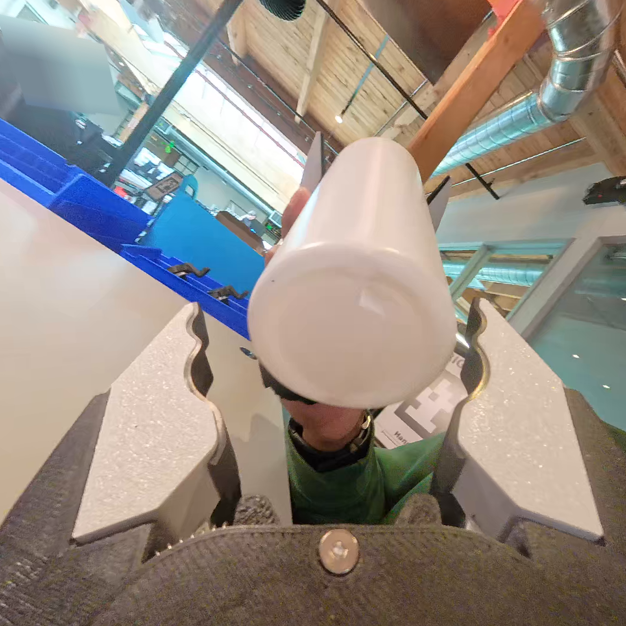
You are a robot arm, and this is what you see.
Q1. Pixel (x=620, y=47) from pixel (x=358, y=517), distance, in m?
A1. About 2.849 m

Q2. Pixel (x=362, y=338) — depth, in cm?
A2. About 9.3 cm

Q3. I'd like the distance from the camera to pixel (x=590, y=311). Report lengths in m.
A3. About 1.848 m

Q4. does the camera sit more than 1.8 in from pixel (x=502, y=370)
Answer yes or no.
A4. Yes

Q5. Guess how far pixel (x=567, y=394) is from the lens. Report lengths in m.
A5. About 0.077 m

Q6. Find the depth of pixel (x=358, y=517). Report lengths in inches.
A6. About 11.8 in

